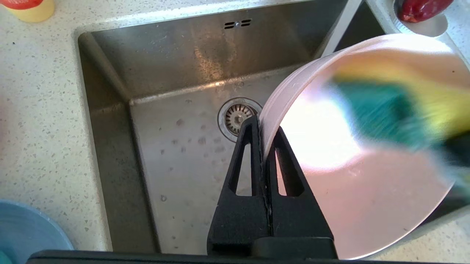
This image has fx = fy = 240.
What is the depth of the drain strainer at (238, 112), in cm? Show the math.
Physical size ≈ 10.2 cm
Opposite edges: (222, 132), (249, 99)
Apparent size = √((249 − 222)² + (132 − 99)²) = 43 px
Distance from the camera = focal length × physical size ÷ apparent size = 240 × 10.2 ÷ 43 = 56.9 cm
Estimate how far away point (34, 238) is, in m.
0.248
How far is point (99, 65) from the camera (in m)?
0.385
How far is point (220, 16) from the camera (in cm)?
39.2
